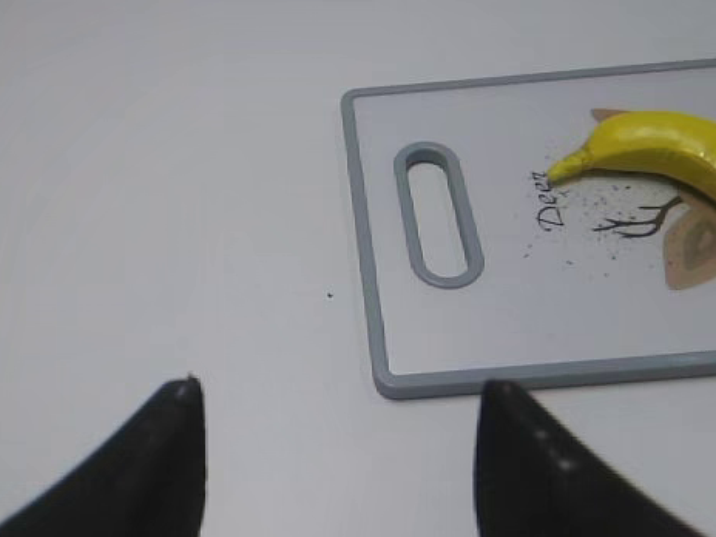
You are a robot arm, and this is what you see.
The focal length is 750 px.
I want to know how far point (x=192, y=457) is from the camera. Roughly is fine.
4 inches
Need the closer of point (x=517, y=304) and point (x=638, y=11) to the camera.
Point (x=517, y=304)
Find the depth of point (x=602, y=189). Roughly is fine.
18 inches
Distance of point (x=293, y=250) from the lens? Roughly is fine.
17 inches
